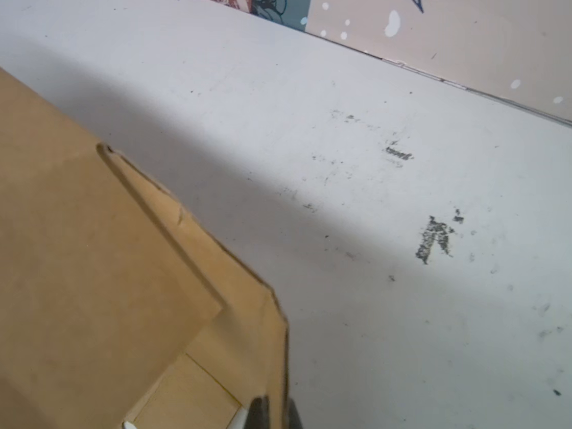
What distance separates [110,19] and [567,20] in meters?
0.520

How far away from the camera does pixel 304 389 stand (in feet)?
0.714

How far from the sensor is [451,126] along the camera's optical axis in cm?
37.9

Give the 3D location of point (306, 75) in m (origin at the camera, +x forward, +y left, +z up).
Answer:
(0.403, -0.022, 0.150)

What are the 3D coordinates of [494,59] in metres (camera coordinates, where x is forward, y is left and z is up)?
(0.428, -0.250, 0.174)

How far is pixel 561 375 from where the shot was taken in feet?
0.800

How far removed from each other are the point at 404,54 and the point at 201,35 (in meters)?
0.264

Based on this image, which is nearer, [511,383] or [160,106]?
[511,383]

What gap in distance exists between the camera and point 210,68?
0.391 meters

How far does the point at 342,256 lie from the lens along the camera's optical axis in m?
0.275

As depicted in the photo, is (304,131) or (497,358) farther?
(304,131)

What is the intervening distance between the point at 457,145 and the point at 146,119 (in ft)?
1.038

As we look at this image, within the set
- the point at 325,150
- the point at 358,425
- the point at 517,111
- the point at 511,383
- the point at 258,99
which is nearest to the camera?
the point at 358,425

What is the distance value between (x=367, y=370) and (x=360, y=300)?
0.151 ft

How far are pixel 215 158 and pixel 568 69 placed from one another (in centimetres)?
41.0

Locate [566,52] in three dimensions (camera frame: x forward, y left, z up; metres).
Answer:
(0.398, -0.310, 0.168)

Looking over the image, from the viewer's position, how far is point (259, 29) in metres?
0.446

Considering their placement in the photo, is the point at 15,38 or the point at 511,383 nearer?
the point at 511,383

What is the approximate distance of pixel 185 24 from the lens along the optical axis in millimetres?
436

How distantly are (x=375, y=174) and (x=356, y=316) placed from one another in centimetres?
13.4

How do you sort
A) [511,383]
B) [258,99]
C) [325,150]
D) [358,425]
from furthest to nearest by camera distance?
[258,99]
[325,150]
[511,383]
[358,425]

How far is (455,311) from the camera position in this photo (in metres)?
0.261

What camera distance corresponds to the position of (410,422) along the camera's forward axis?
0.215 m
